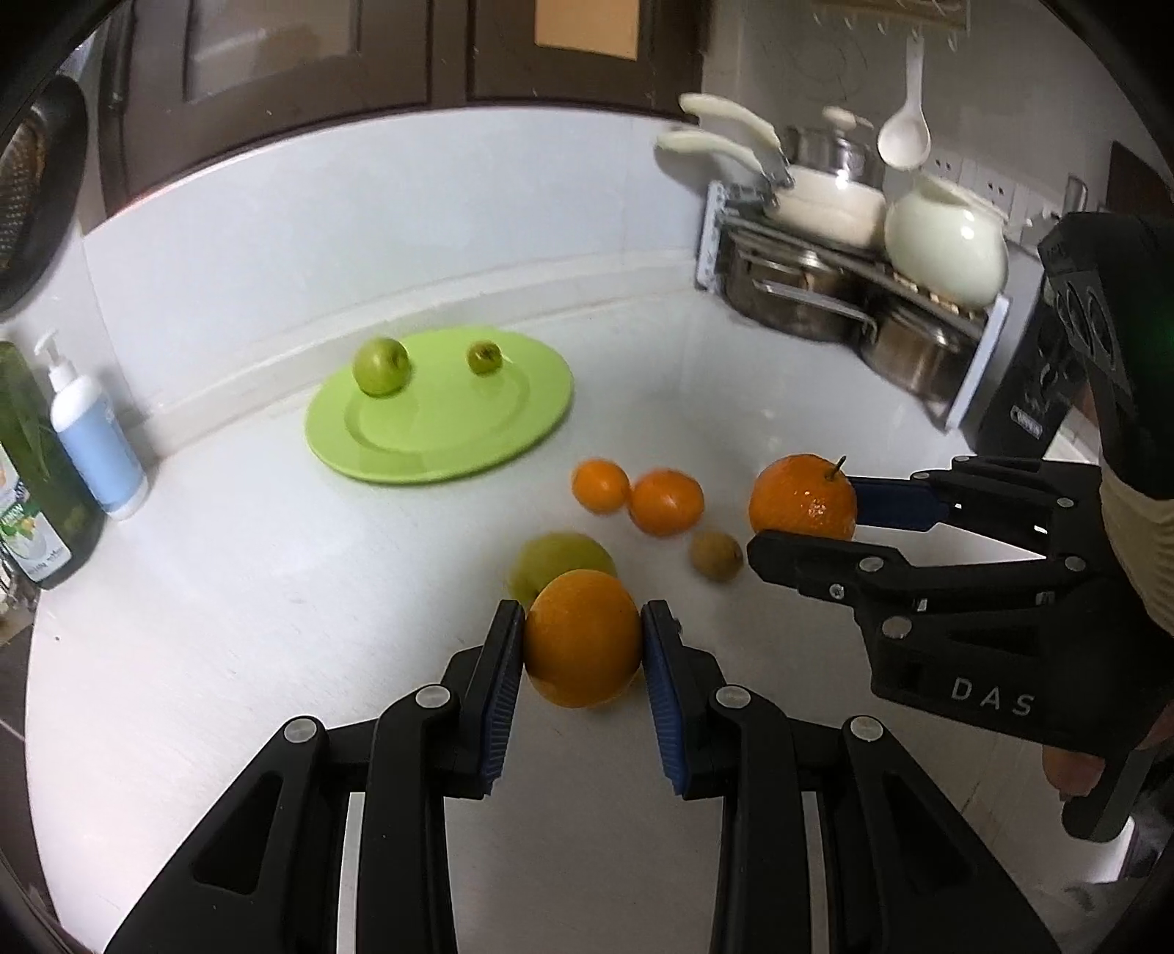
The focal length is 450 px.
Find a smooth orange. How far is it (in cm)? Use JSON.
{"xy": [580, 641], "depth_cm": 10.4}
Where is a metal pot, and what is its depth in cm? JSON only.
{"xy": [915, 352], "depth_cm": 40.3}
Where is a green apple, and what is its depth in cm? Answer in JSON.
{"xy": [381, 365], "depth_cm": 33.5}
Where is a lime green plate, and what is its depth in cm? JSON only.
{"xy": [454, 422], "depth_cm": 33.8}
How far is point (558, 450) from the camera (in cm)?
32.1
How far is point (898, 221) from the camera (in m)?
0.323
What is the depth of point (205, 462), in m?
0.306
